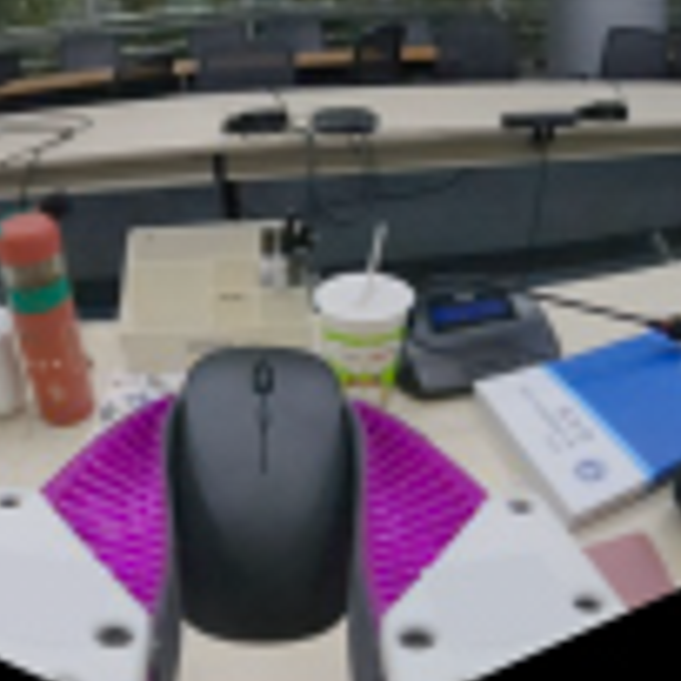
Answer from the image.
Point (657, 203) is it farther from camera than point (510, 317)? Write 1 for yes and 0 for no.

1

What's the depth to point (557, 223)? Roughly is fine.

About 2.3 m.

What's the z-distance of point (43, 163) from the camera? Roughly is fine.

About 1.5 m.

how far point (43, 163) from point (163, 43)
Roughly is fine.

About 3.7 m.

Check whether the distance from the camera to point (3, 370) exceeds 0.2 m. Write 1 for yes and 0 for no.

1

For point (163, 43) and point (590, 530), whose distance to the camera is larger?

Point (163, 43).

How far would I have to move to get from point (657, 203) to point (590, 530) in a straight line? Roughly is fine.

About 2.4 m.

